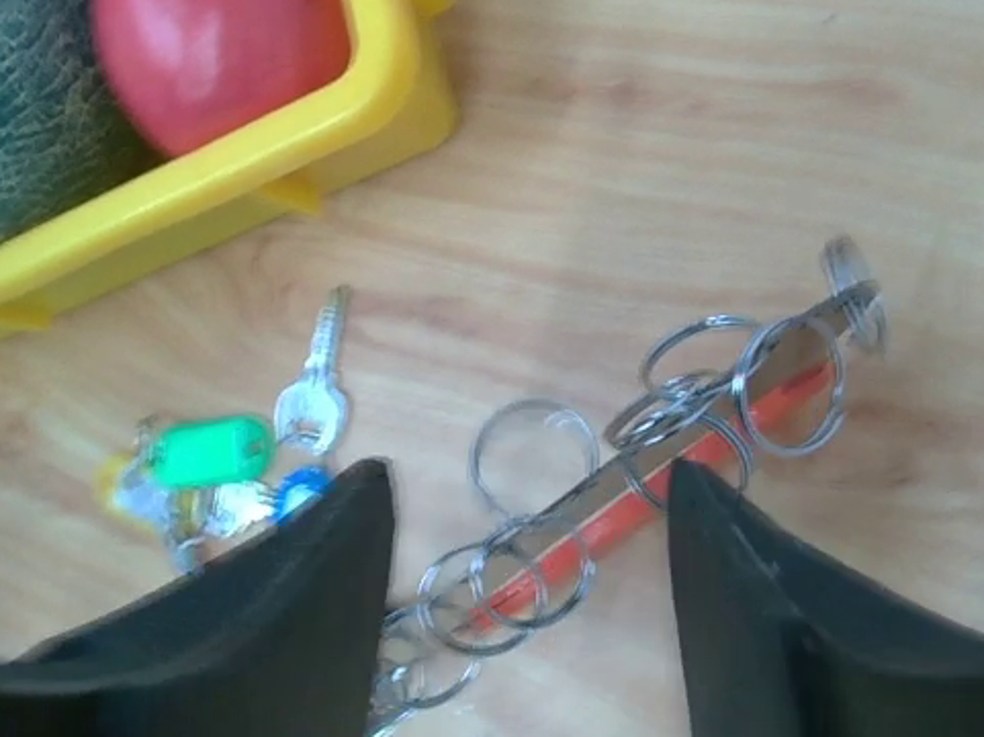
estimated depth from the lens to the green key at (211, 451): 293 millimetres
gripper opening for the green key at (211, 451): 22 millimetres
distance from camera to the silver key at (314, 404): 283 millimetres
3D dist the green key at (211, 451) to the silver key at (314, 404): 41 millimetres
